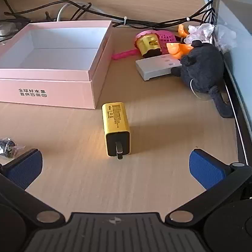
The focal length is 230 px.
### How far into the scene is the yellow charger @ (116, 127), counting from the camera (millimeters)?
About 250 millimeters from the camera.

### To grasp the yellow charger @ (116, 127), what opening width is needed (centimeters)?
Close to 2.8 centimeters.

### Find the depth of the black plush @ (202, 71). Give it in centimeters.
Estimated at 32.6 centimeters.

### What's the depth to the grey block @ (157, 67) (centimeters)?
It's 39.1 centimeters away.

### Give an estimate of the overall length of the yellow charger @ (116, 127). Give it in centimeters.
Around 7.0 centimeters long.

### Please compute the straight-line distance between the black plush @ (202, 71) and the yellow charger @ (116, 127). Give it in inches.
Around 6.6 inches, point to point.

